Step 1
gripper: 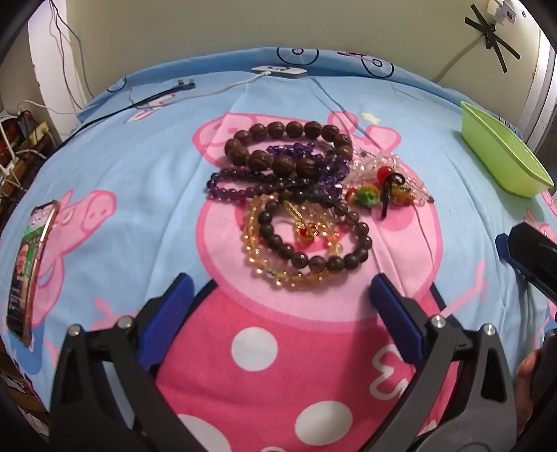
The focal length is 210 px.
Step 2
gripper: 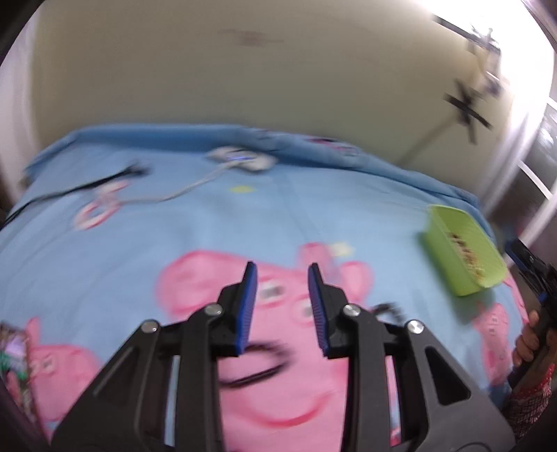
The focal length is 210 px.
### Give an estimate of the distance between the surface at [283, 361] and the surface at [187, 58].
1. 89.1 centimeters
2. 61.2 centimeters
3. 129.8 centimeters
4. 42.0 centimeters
4

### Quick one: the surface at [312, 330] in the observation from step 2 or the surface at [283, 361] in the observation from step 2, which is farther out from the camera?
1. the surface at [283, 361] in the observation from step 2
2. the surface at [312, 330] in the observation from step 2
2

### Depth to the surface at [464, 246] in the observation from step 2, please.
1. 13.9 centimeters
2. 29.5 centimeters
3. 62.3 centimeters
2

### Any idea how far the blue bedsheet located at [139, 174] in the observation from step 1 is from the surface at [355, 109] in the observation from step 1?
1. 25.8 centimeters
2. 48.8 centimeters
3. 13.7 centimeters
1

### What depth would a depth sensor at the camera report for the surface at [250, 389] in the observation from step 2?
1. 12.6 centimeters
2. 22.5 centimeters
1

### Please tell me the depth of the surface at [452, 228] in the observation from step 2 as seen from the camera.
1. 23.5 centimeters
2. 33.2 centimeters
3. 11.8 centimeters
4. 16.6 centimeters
2

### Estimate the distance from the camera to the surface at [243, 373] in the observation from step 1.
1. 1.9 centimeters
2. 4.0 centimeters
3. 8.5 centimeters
3

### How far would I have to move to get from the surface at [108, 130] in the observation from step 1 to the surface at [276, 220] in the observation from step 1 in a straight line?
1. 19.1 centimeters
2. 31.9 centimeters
2

